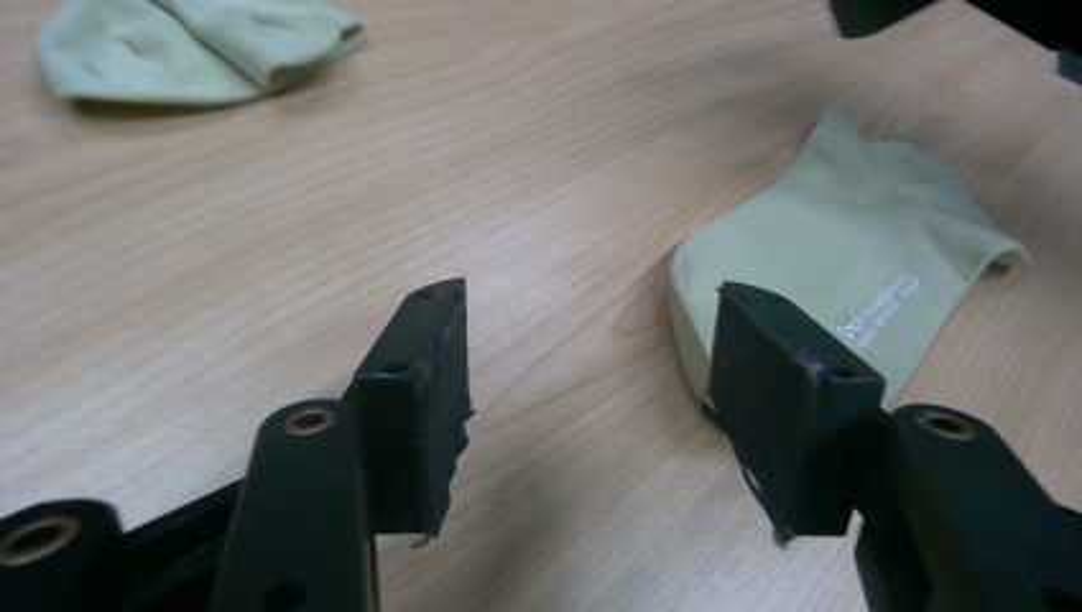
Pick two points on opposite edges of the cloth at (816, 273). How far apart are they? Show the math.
True size ≈ 7.8 cm
Opposite edges: (751, 201), (910, 376)
Size in the image = √((910 - 751)² + (376 - 201)²) = 236 px
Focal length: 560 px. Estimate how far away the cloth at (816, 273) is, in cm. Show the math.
Distance = focal length × true size / size in the image = 560 × 7.8 / 236 = 18.5 cm
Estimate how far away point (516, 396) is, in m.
0.143
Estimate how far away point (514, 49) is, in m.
0.234
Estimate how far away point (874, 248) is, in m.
0.202
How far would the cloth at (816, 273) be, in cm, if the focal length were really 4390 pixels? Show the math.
Distance = focal length × true size / size in the image = 4390 × 7.8 / 236 = 145.1 cm
